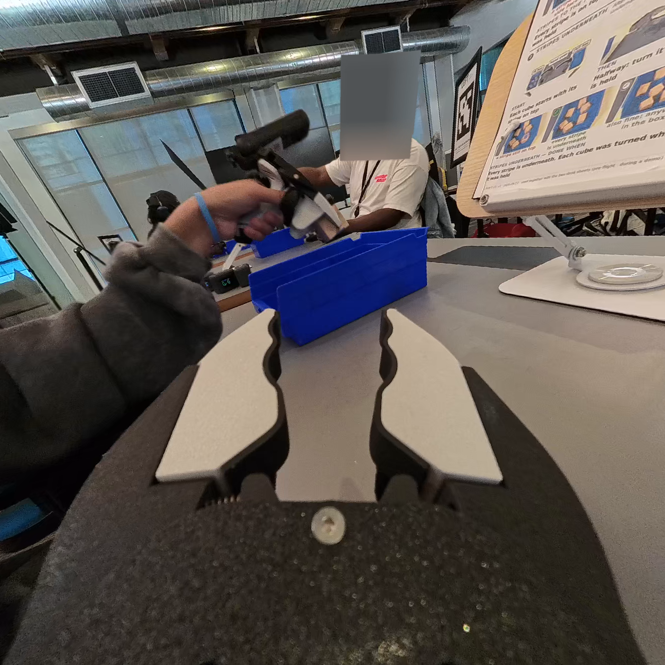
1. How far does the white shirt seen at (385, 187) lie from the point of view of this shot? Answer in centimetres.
approx. 118.5 centimetres
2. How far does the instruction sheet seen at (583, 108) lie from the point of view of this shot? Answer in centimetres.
approx. 27.0 centimetres
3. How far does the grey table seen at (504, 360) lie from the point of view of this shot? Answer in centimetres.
approx. 27.5 centimetres
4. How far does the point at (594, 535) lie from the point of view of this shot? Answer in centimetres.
approx. 5.2 centimetres
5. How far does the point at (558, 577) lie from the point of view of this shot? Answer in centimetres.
approx. 4.7 centimetres
